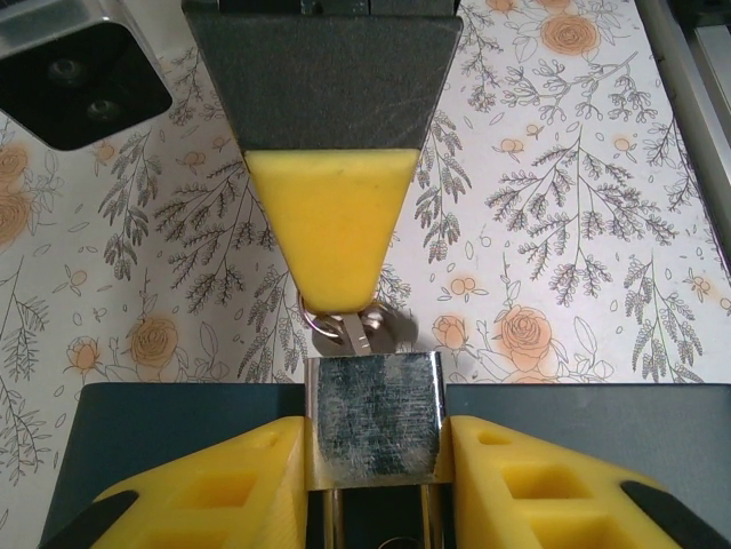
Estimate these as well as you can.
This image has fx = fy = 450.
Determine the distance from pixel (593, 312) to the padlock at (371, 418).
7.4 inches
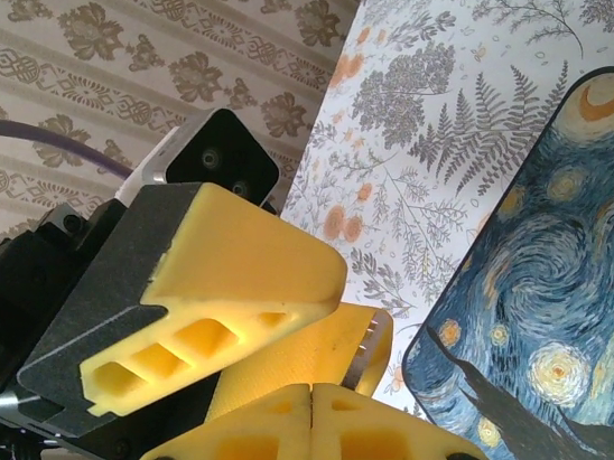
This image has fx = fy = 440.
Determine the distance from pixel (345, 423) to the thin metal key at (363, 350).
1.4 inches
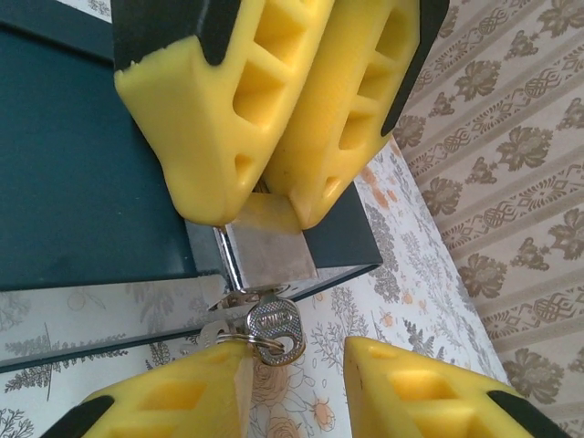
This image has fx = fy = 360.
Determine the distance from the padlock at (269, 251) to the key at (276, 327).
0.7 inches
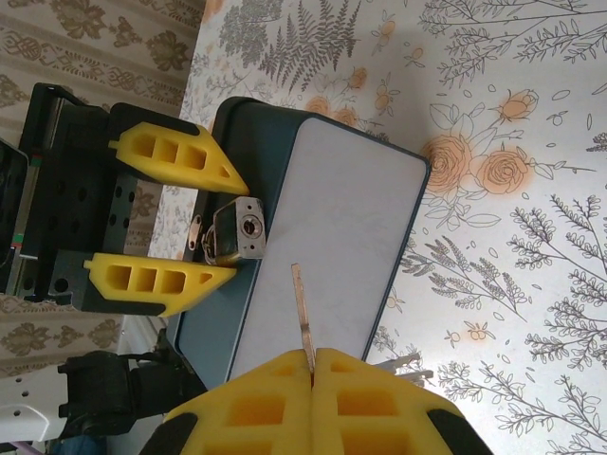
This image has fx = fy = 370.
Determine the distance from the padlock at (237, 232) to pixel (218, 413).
4.5 inches
